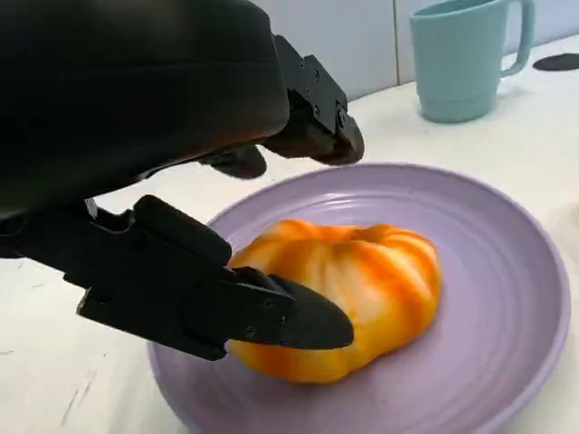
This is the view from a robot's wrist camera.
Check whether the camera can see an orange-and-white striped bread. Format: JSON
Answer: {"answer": true}
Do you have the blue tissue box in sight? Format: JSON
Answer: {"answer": false}
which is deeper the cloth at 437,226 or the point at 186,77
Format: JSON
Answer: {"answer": null}
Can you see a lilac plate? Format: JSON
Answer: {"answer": true}
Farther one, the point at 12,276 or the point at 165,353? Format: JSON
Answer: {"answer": "point at 12,276"}
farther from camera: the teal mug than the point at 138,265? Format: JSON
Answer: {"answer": true}
